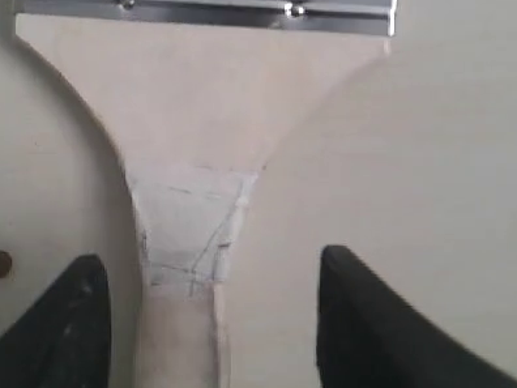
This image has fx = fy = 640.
aligned with the pale-handled paint brush located at [196, 102] within 37 millimetres?
A) Yes
B) No
A
After going 30 millimetres forward, am I still short of the pale-handled paint brush located at [196, 102]?
A) Yes
B) No
A
